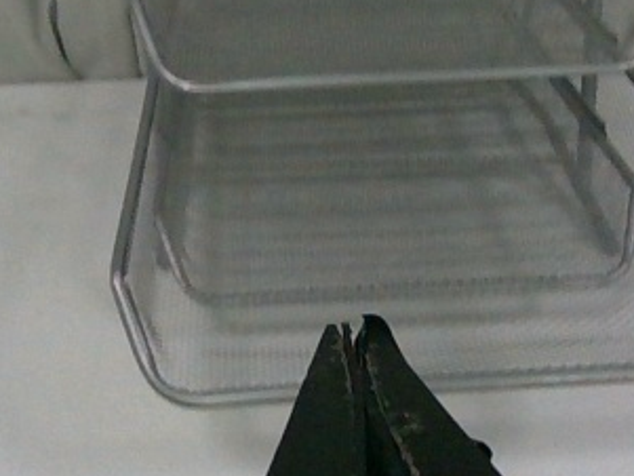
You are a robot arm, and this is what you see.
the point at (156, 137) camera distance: 0.455 m
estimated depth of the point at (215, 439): 0.420 m
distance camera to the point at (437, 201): 0.578 m
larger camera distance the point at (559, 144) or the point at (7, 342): The point at (559, 144)
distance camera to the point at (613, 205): 0.566 m
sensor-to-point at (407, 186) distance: 0.589 m
